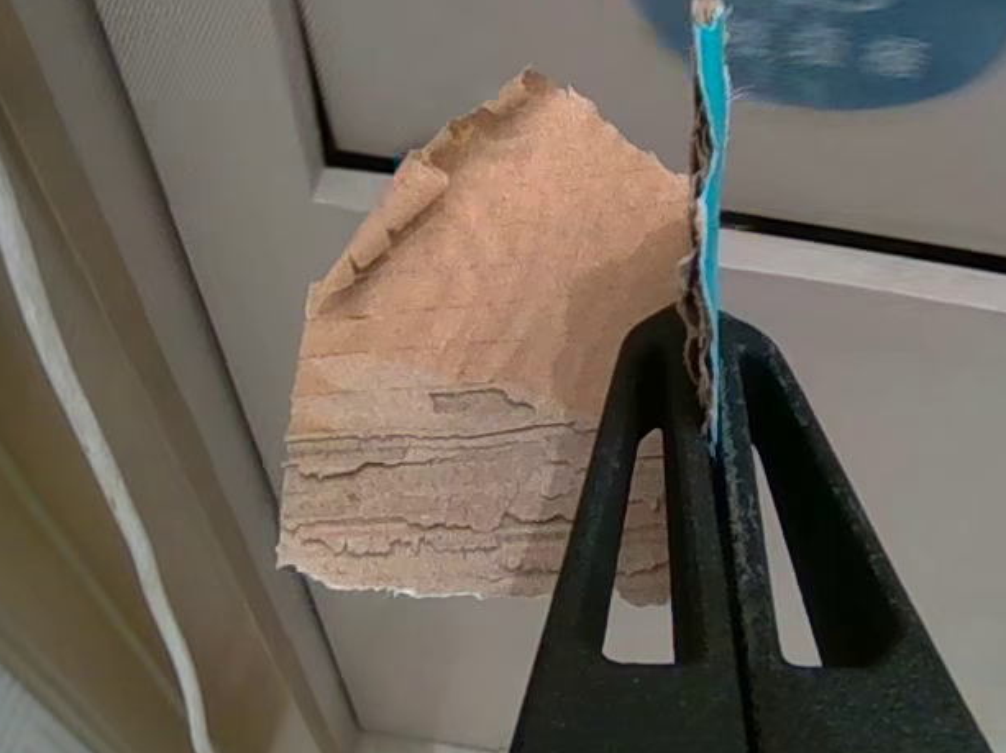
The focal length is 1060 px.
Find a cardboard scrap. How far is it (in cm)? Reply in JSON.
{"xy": [512, 258], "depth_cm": 15.1}
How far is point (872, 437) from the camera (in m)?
0.415
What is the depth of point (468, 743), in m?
0.805
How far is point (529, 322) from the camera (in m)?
0.149
